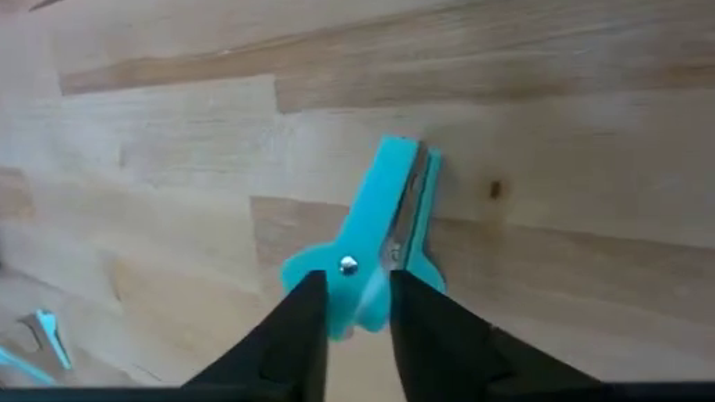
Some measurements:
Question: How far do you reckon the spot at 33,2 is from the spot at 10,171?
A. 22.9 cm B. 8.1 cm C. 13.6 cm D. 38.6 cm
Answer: C

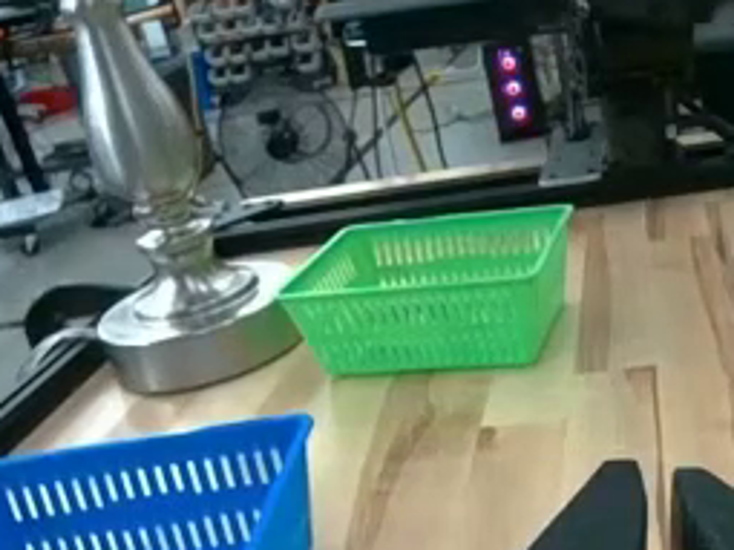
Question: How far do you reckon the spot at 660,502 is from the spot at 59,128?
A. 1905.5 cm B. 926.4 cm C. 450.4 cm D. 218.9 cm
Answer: C

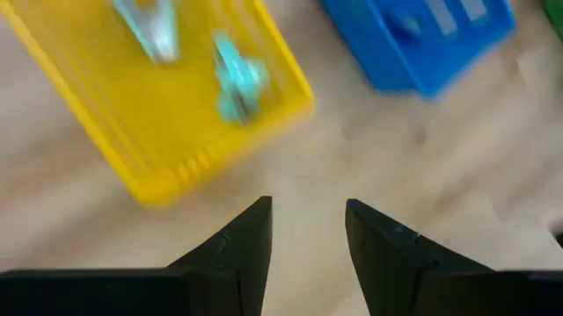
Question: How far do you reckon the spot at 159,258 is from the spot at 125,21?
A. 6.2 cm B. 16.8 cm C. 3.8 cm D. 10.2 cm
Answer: B

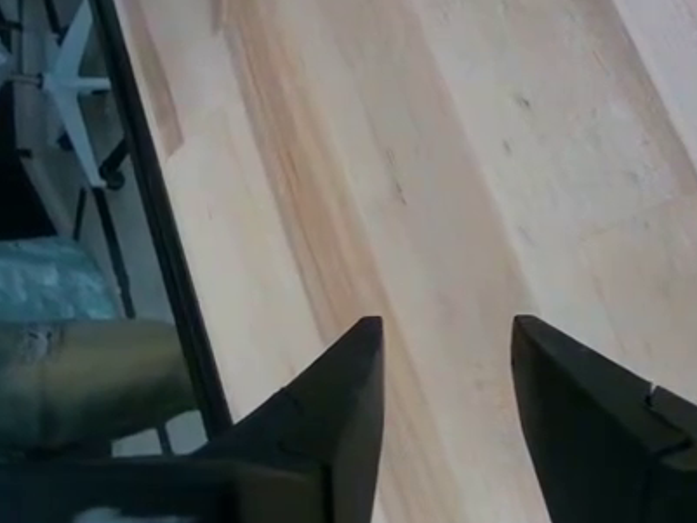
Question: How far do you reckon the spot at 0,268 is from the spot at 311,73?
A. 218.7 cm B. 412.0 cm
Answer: A

